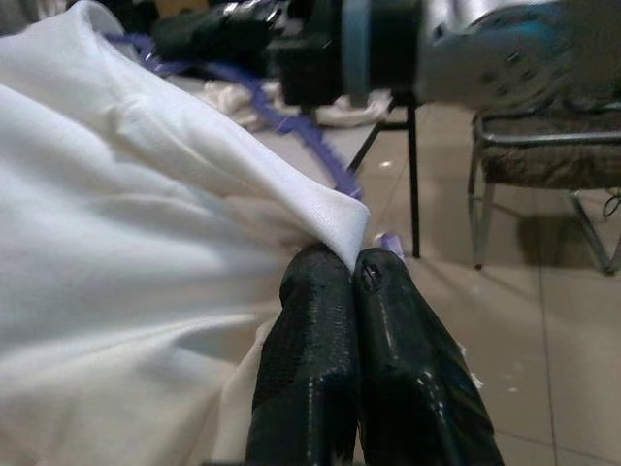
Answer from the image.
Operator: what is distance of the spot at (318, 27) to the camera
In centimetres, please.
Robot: 17.8 centimetres
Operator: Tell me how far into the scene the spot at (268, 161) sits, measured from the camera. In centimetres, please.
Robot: 9.4 centimetres
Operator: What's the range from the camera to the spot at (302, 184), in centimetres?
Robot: 9.1 centimetres
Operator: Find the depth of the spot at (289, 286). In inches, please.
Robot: 3.0 inches
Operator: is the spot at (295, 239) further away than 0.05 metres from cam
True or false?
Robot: true
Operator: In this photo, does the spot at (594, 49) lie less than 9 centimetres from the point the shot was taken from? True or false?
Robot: false
